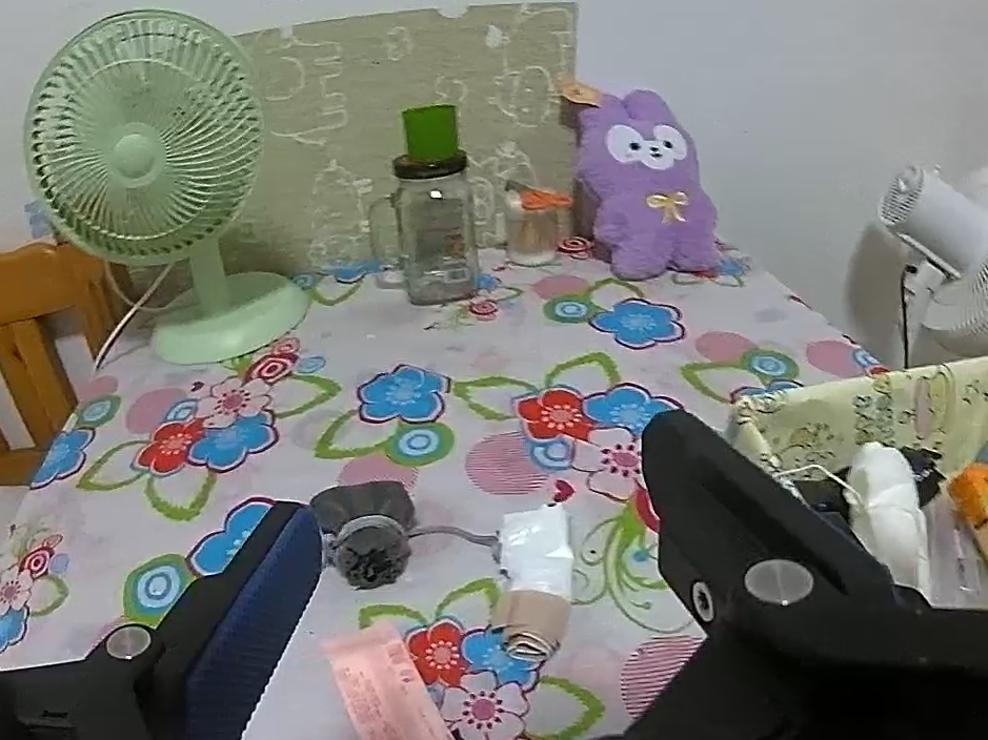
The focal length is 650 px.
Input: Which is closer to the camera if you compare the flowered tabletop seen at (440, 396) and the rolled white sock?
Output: rolled white sock
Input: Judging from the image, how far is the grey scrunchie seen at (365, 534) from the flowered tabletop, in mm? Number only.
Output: 180
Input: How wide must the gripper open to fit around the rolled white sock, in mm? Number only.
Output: 35
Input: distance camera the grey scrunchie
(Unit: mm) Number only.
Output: 313
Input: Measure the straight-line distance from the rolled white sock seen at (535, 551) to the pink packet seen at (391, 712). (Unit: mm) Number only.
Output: 116
